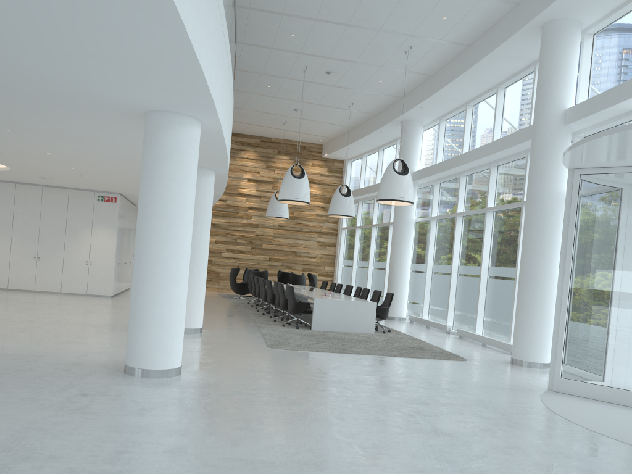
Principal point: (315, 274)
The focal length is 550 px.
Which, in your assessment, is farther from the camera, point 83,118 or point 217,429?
point 83,118

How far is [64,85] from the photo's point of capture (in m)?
5.64

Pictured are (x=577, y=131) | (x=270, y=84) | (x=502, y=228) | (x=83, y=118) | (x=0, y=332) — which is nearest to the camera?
(x=83, y=118)

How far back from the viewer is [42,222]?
15706mm

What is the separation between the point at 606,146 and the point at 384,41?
24.6ft

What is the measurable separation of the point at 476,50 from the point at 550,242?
4.94 meters

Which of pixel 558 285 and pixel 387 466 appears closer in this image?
pixel 387 466

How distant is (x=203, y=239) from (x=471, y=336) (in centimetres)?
666

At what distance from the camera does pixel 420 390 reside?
696 cm

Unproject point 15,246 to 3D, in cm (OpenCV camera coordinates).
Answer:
(-855, -81, 1559)

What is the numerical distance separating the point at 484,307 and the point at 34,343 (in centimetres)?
964

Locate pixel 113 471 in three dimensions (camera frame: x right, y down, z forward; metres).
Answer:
(-1.34, 1.30, 3.63)

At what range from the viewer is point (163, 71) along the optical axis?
4.95 metres

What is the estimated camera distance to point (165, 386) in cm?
604

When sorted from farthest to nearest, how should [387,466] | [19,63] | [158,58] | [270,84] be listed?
[270,84] → [19,63] → [158,58] → [387,466]

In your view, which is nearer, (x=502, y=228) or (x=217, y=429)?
(x=217, y=429)

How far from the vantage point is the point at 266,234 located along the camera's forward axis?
2328 centimetres

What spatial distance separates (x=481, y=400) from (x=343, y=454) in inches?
118

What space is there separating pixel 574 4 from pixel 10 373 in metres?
9.94

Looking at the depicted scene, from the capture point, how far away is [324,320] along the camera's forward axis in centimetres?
1234

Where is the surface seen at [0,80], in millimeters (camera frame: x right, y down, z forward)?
(-3268, -2012, 5666)

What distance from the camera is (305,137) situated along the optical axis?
2270 cm

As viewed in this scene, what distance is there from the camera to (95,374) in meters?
6.33
